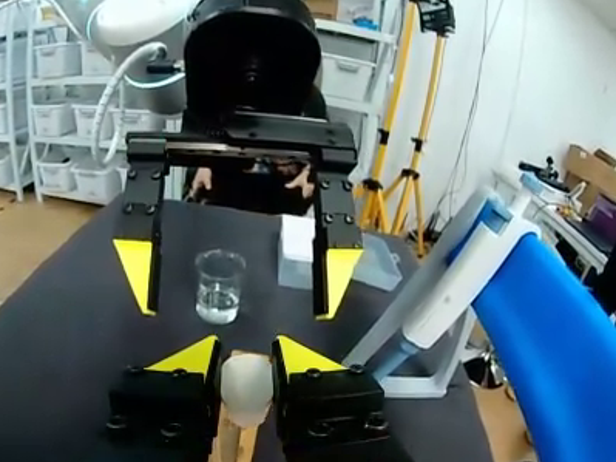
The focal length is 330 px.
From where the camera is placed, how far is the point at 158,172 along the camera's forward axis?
15.9 cm

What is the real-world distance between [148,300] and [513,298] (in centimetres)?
21.5

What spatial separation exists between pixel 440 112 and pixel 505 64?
0.77 m

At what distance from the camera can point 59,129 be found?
160.9cm

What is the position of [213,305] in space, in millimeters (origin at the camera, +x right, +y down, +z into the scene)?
(-120, 97, 402)

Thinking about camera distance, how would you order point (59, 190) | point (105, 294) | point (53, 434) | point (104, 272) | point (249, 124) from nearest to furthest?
1. point (249, 124)
2. point (53, 434)
3. point (105, 294)
4. point (104, 272)
5. point (59, 190)

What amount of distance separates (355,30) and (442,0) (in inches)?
20.91

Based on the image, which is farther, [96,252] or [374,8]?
[374,8]

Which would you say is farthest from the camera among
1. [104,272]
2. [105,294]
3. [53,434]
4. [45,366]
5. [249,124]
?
[104,272]

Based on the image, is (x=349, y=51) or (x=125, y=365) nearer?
(x=125, y=365)

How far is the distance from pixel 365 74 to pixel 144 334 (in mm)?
1658

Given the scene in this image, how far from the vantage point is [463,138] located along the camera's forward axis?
7.358ft

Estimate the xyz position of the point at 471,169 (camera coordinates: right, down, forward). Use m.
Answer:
(1.350, -0.479, 2.385)

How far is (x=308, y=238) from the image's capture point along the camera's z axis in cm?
54.0

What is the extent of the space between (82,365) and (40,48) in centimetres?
217.0

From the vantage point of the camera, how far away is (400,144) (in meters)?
2.26

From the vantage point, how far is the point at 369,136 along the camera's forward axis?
6.952 feet

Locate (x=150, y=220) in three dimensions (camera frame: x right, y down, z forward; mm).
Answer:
(-77, -5, 147)

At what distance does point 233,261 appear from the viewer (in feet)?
1.39

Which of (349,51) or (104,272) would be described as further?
(349,51)

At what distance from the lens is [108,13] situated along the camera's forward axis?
21.4cm

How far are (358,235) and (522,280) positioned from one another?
0.12 meters

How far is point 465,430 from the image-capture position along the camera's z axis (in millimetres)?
323
